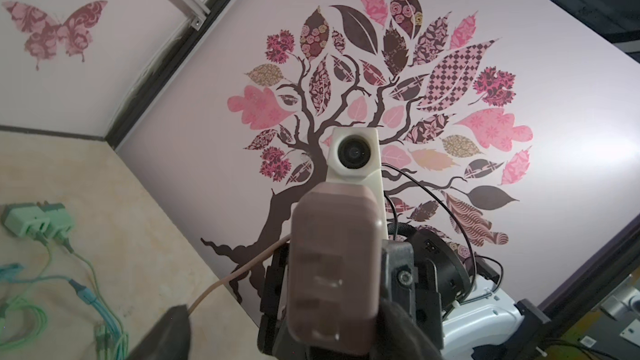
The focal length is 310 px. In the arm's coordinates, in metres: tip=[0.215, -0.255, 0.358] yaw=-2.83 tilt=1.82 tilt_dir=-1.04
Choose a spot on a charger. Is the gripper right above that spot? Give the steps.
Charger: pixel (332, 268)
Where the gripper would land: (277, 325)
Error right in the image ≈ 0.001 m
Error up in the image ≈ 0.000 m
Image right, in the arm's axes = (cos(yaw), sin(yaw)) = (cos(-2.83), sin(-2.83)) = (-0.952, -0.307)
Image up, in the arm's axes = (-sin(yaw), cos(yaw)) = (0.307, -0.952)
Move = error right × image right + error up × image up = 0.001 × (-0.952, -0.307) + 0.000 × (0.307, -0.952) = (-0.001, 0.000) m
New position = tip + move = (0.215, -0.255) + (-0.001, 0.000) = (0.214, -0.255) m
Distance to move = √((-0.001)² + 0.000²) = 0.001 m
Lined up (within 0.02 m)? 0.001 < 0.02, so yes
